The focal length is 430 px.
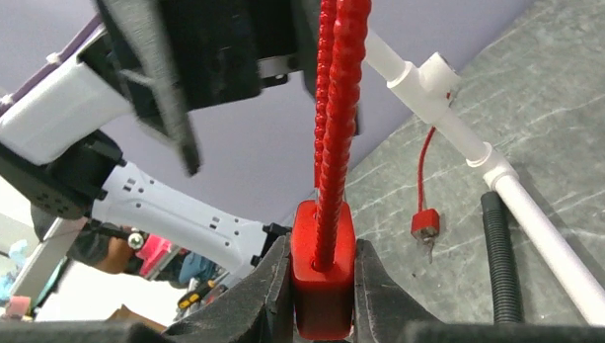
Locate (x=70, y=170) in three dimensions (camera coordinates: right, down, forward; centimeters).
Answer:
(-24.2, 0.0, 47.4)

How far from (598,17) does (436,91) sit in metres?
0.280

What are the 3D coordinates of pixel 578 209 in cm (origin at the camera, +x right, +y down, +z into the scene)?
(26.8, 3.6, 38.8)

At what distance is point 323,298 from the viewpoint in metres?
0.090

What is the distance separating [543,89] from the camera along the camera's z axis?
1.708 feet

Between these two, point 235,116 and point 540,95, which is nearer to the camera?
point 540,95

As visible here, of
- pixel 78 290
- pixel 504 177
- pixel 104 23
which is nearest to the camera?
pixel 104 23

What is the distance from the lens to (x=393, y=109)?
2.491ft

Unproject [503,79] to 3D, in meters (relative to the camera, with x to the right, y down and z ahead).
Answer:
(0.290, -0.132, 0.597)

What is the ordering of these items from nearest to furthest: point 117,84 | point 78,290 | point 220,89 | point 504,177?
1. point 220,89
2. point 117,84
3. point 504,177
4. point 78,290

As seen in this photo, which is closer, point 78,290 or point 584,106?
point 584,106

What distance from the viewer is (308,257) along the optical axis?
116 millimetres

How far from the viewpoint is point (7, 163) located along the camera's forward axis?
0.439 meters

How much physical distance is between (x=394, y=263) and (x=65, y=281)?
2.949 m

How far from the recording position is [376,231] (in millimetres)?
638

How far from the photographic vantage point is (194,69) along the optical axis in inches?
8.04

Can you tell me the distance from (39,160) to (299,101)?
0.423 m

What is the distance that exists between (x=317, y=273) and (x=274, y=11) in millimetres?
146

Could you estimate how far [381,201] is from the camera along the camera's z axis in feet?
2.205

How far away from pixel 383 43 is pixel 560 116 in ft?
0.769

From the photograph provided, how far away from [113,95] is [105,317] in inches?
115.47

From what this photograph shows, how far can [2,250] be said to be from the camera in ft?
10.260

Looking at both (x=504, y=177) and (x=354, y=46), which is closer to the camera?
(x=354, y=46)
